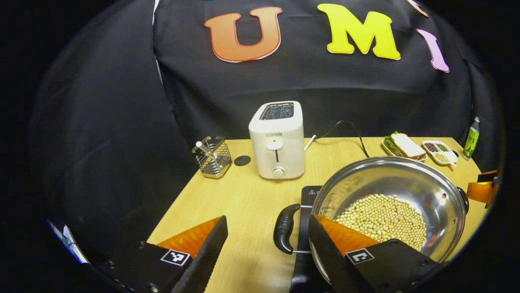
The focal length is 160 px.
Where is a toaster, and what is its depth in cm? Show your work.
Location: (278, 138)
Edges: (252, 142), (304, 138)
Span in the image = √((304 - 252)² + (142 - 138)²) = 52 px
True span ≈ 11.2 cm
Depth = focal length × true span / span in the image = 160 × 11.2 / 52 = 34.5 cm
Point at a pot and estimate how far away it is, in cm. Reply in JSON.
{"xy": [390, 209], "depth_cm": 19.5}
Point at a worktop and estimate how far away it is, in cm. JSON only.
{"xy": [231, 209], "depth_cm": 32.4}
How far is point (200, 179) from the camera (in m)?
0.42
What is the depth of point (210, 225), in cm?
12.0
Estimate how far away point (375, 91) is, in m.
0.48
